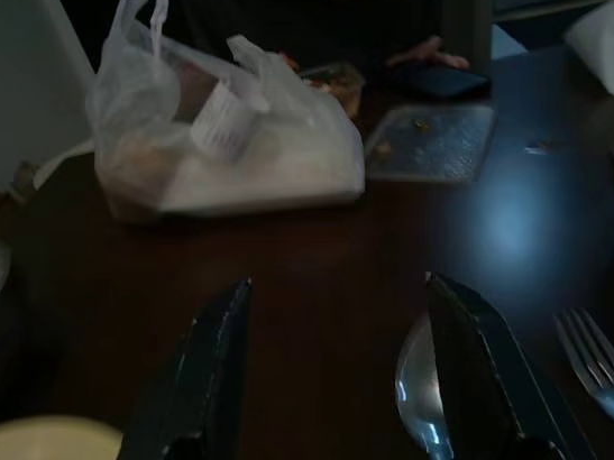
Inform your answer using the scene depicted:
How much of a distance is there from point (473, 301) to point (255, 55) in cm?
39.0

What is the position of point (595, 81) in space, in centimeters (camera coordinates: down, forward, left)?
(-16.0, 49.6, -31.0)

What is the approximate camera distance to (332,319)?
281 mm

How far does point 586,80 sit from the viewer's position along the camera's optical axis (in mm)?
503

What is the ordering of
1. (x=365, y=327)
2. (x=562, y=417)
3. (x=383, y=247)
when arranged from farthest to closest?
(x=383, y=247) > (x=365, y=327) > (x=562, y=417)

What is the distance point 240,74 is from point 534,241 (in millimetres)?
278

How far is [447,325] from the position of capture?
3.80 inches

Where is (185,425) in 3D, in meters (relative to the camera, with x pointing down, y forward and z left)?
(0.028, 0.065, 0.017)

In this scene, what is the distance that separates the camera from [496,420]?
7.0 centimetres

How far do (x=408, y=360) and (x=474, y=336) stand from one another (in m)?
0.155

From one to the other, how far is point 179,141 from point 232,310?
315 mm

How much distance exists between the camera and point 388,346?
25.4cm

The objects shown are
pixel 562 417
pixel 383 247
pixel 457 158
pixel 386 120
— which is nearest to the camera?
pixel 562 417

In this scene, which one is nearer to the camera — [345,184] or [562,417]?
[562,417]

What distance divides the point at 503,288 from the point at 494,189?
0.386 ft

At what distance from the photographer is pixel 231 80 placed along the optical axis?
1.247ft

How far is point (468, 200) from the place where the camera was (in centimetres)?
35.8

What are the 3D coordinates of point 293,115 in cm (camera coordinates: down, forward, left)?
(-9.7, 39.0, 1.1)

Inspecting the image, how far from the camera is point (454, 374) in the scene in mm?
90

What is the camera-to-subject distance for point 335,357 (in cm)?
25.6

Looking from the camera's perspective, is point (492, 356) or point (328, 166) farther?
point (328, 166)

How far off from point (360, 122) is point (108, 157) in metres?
0.280

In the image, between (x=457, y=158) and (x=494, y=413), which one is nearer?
(x=494, y=413)
